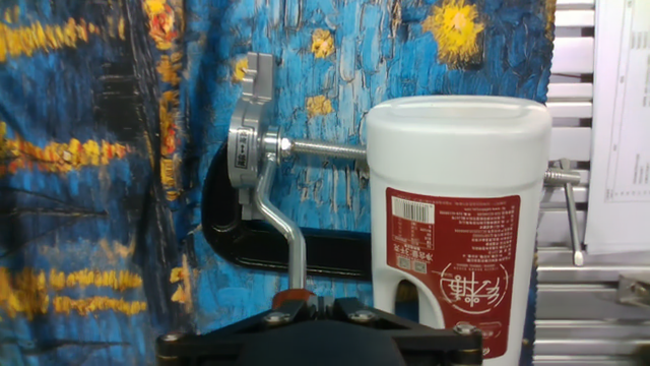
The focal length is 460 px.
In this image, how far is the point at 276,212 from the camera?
389mm

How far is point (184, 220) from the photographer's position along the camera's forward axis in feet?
1.464

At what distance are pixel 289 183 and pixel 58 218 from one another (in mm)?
230

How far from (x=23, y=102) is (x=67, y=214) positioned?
0.365ft

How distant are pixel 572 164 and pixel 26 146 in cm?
51.2

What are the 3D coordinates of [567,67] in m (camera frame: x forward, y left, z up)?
(0.409, -0.212, 0.099)

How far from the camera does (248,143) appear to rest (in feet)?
1.144

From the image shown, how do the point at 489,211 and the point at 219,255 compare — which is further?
the point at 219,255

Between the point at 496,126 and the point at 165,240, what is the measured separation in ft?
1.059

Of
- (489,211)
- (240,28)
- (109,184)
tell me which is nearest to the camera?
(489,211)

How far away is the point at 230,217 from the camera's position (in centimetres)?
43.5

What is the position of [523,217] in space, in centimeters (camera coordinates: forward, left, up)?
(31.6, -13.4, -2.6)

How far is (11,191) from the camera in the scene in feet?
1.463

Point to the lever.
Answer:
(281, 226)

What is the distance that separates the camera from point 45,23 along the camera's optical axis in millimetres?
413

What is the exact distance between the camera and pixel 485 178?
0.985 feet

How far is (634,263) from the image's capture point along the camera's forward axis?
44.7 cm

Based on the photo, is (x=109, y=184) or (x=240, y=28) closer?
(x=240, y=28)
